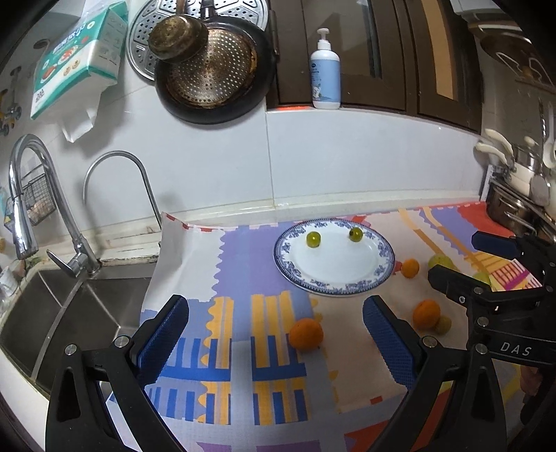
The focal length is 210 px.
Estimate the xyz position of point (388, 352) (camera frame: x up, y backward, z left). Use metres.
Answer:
(-0.049, -0.072, -0.048)

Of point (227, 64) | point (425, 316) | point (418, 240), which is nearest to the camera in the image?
point (425, 316)

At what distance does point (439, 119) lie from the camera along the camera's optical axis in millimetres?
412

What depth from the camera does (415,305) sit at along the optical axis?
0.26m

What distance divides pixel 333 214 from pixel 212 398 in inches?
16.45

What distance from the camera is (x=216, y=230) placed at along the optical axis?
451mm

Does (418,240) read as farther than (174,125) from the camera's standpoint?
Yes

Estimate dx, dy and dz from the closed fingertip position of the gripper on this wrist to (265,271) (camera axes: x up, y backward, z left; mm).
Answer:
(-24, -224, 16)

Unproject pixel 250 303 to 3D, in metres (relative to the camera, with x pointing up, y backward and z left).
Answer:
(-0.097, -0.299, 0.037)

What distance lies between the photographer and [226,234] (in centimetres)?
44.9

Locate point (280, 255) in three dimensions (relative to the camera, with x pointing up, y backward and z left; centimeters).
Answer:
(-3.3, -36.6, -0.9)

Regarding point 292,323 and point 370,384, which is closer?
point 370,384

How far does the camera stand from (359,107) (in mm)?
407

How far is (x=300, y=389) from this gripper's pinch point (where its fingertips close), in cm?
14.5

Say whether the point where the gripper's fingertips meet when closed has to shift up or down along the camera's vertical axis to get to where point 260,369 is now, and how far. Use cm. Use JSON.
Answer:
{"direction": "down", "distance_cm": 11.8}

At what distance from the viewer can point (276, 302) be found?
0.973 feet

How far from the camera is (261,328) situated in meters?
0.26

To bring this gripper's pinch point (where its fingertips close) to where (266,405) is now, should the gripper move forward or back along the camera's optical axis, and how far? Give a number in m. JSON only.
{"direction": "forward", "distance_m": 0.043}

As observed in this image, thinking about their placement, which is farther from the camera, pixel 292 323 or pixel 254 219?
pixel 254 219

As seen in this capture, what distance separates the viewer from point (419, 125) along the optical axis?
14.51 inches

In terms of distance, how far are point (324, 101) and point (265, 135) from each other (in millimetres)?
140

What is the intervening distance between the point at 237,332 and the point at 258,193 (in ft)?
0.94

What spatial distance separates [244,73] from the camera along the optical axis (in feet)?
0.90

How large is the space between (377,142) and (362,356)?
0.41 meters

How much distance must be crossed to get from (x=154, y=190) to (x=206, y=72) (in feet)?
0.90

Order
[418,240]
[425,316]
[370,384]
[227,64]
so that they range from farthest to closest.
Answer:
1. [418,240]
2. [227,64]
3. [425,316]
4. [370,384]

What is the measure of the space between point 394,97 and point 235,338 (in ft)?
2.00
